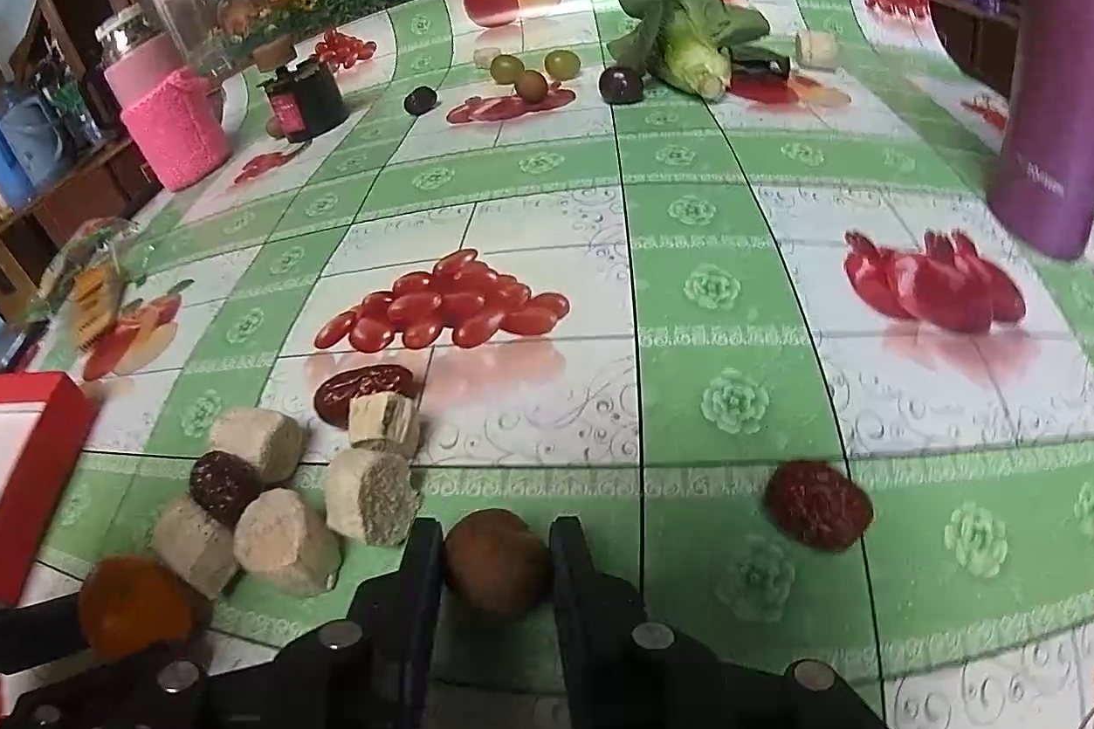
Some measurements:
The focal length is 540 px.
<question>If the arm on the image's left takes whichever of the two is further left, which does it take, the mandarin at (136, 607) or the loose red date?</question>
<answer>the mandarin</answer>
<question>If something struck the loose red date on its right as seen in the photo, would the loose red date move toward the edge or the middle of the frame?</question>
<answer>the middle</answer>
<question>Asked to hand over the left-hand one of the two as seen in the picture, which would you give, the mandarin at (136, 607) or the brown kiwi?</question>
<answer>the mandarin</answer>
